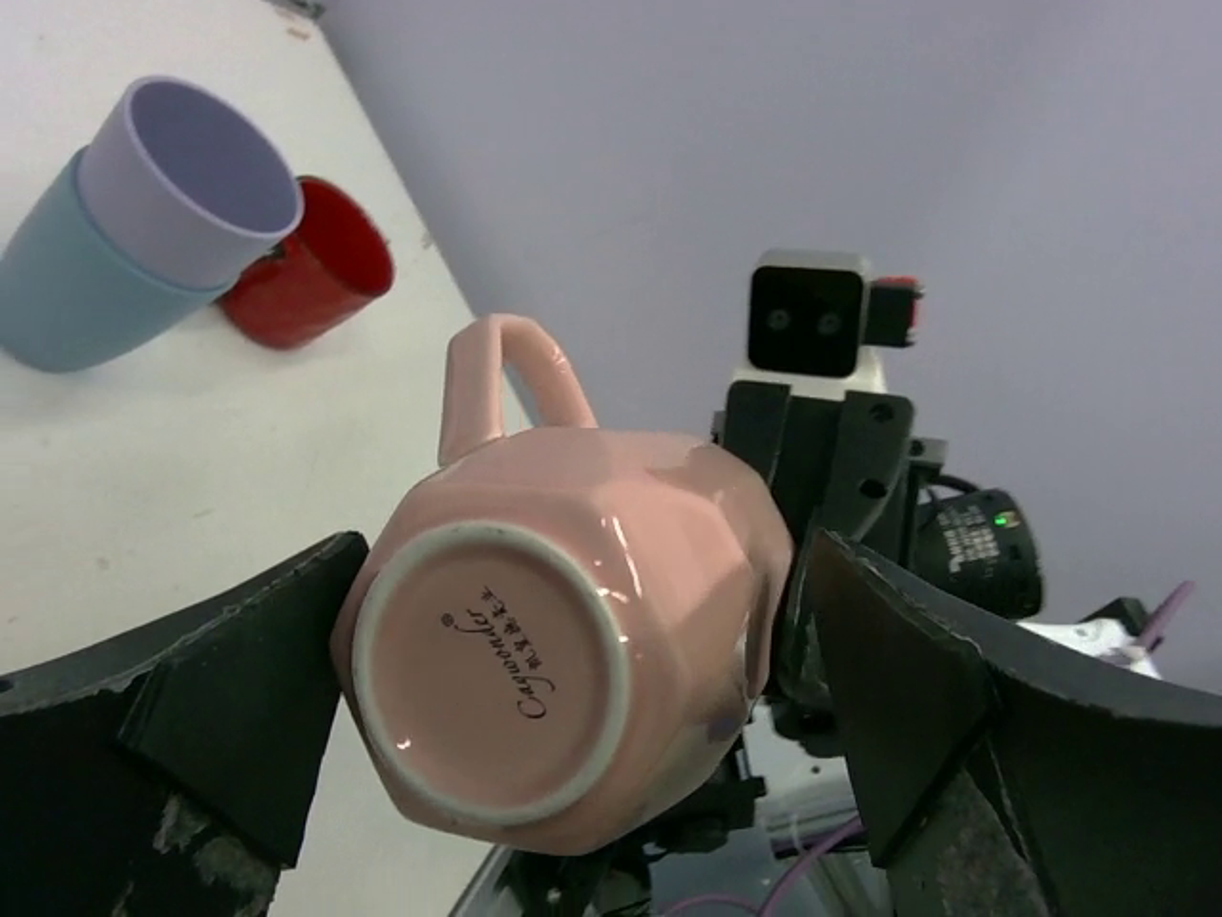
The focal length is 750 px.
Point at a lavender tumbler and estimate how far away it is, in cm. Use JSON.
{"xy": [188, 169], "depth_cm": 34.7}
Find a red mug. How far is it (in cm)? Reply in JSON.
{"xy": [316, 268], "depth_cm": 46.4}
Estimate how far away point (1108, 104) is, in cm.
61.3
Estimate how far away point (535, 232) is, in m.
0.794
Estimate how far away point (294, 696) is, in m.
0.119
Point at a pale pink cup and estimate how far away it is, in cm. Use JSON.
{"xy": [573, 640], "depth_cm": 10.9}
